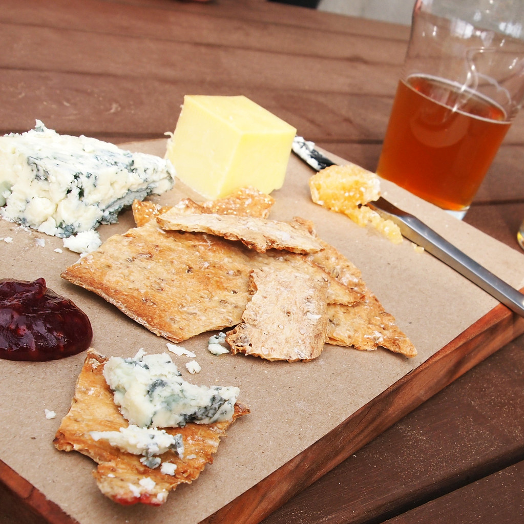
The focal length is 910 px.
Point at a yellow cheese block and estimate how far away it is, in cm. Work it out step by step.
Position in the image: (229, 146)
Endpoints: (169, 140), (288, 153)
Span in the image = sqrt((288 - 169)^2 + (153 - 140)^2) = 120 px
Actual span: about 5.8 cm
Depth = focal length * actual span / span in the image = 910 * 5.8 / 120 = 44.0 cm
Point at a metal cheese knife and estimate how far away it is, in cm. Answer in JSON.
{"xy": [478, 275], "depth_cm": 43.8}
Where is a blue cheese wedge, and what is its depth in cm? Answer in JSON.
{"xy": [68, 180], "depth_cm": 37.7}
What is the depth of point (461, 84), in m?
0.498
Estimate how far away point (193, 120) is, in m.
0.442
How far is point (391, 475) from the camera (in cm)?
34.3
